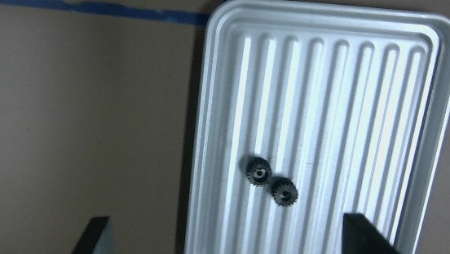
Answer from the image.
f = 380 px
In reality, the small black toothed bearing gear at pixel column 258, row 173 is 2.0 cm wide.
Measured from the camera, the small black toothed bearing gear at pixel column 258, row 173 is 32.0 cm away.
